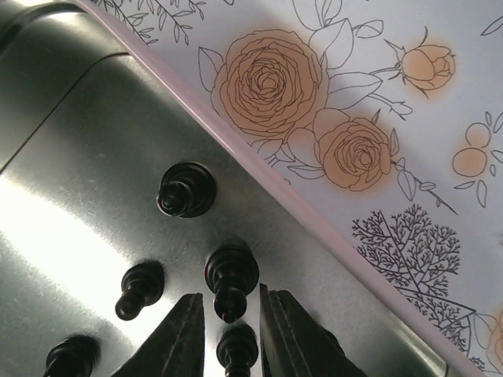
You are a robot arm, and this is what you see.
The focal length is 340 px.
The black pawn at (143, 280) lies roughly 41 mm from the fingertips.
